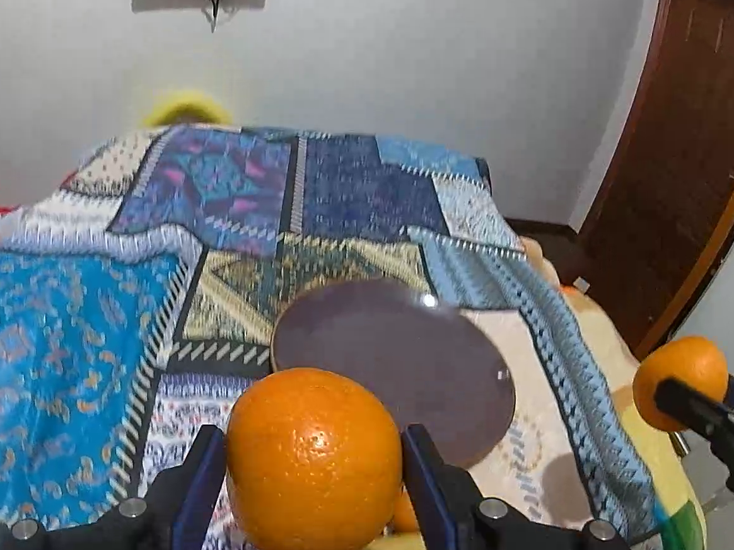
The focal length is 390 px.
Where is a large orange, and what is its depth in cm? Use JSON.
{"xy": [312, 443], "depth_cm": 9.9}
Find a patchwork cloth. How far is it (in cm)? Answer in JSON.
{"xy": [112, 324], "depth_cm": 27.7}
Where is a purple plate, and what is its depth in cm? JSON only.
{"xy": [385, 335], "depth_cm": 31.8}
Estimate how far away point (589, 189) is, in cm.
166.9
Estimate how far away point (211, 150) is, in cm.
47.9
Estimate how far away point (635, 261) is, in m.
1.448
